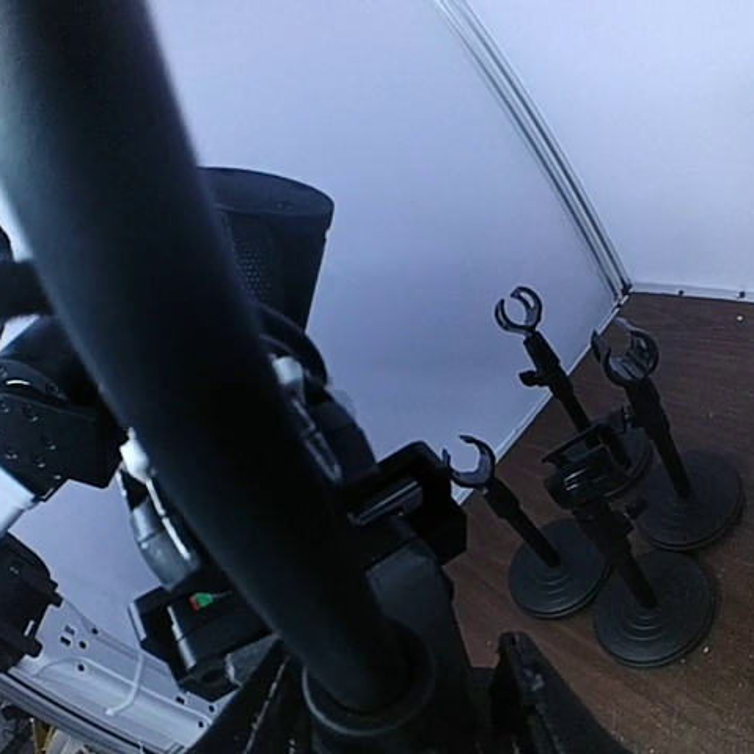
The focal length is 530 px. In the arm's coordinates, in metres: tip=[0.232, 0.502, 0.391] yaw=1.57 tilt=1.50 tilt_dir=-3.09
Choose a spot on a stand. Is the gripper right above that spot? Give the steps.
Stand: pixel (558, 572)
Spot straight below the gripper: below the picture
Error right in the picture ≈ -0.050 m
Error up in the picture ≈ 0.271 m
Picture right, in the arm's axes = (cos(yaw), sin(yaw)) = (cos(1.57), sin(1.57)) = (0.001, 1.000)
Picture up, in the arm's axes = (-sin(yaw), cos(yaw)) = (-1.000, 0.001)
Move = error right · picture right + error up · picture up = -0.050 · (0.001, 1.000) + 0.271 · (-1.000, 0.001) = (-0.271, -0.050) m
Goal = tip + move = (0.232, 0.502) + (-0.271, -0.050) = (-0.039, 0.452) m
Distance to move = √((-0.271)² + (-0.050)²) = 0.276 m
Lined up (within 0.02 m)? 0.276 ≥ 0.02, so no
